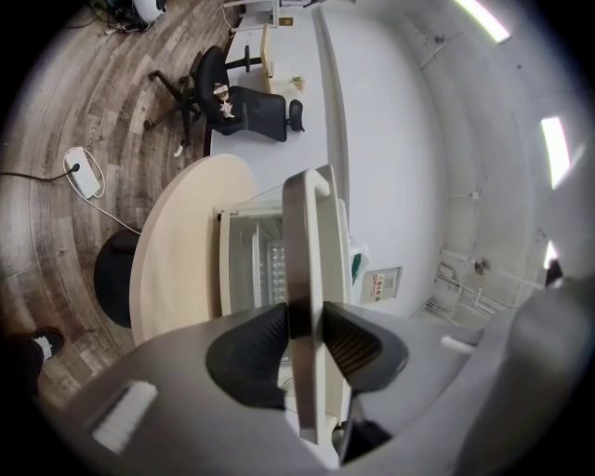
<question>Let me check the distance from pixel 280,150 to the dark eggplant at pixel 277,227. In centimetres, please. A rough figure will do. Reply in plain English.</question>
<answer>I can't find the dark eggplant in this picture.</answer>
<question>How far is pixel 171,227 from where the picture was taken? In centimetres, please. A rough figure will do. Reply in plain English.</question>
<answer>Looking through the camera, pixel 171,227 is about 14 centimeters away.</answer>
<question>Quick check: how far is pixel 359,282 from pixel 291,240? In centimetres, please. A rough figure will do. Reply in plain English.</question>
<answer>Pixel 291,240 lies at a distance from pixel 359,282 of about 154 centimeters.</answer>
<question>What is the distance between the camera and the door at pixel 303,242? In centimetres, please. A rough figure will do. Reply in plain English.</question>
<answer>From the viewpoint of this photo, the door at pixel 303,242 is 10 centimeters away.</answer>
